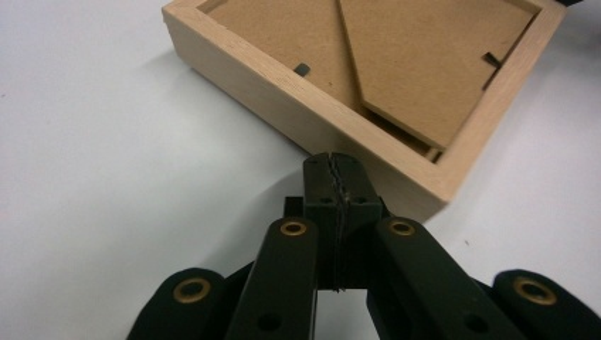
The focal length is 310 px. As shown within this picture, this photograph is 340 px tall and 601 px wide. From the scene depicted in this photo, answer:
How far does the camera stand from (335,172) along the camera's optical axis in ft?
0.288

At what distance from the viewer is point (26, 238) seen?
103 millimetres

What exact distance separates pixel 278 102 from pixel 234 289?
0.069 metres

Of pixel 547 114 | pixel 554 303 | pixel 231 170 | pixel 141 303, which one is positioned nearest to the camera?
pixel 554 303

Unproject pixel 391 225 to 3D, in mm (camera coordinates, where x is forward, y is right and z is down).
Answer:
(68, 20, 12)

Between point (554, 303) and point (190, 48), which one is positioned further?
point (190, 48)

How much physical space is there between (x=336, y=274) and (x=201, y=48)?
96mm

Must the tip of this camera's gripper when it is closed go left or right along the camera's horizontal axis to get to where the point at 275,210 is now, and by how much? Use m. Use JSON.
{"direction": "left", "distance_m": 0.019}

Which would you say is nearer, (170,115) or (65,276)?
(65,276)

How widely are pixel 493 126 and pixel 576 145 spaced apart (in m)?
0.071

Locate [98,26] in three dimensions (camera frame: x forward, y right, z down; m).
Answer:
(0.152, -0.101, -0.072)

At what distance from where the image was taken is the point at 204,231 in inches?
4.25

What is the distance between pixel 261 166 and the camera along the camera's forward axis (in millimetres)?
122

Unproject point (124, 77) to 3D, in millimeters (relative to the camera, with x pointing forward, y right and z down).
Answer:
(138, -80, -42)

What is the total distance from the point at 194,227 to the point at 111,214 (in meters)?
0.030

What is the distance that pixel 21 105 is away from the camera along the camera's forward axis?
12.7 cm

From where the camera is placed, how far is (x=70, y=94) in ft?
0.431

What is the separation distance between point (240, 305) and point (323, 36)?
11.1 centimetres

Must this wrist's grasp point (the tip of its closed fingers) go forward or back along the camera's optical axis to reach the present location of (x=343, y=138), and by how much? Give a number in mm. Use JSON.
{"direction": "back", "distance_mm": 24}

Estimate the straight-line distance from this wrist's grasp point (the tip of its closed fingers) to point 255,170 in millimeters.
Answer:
29

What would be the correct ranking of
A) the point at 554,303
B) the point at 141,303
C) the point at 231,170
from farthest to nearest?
the point at 231,170 > the point at 141,303 > the point at 554,303

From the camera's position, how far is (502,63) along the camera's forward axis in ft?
0.396

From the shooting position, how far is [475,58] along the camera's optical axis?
12.4 centimetres

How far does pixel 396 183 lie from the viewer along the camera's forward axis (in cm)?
9.7

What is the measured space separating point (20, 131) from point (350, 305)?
0.142 meters

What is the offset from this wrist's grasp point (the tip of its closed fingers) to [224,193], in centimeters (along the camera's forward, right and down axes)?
(0.2, -3.8, 0.1)
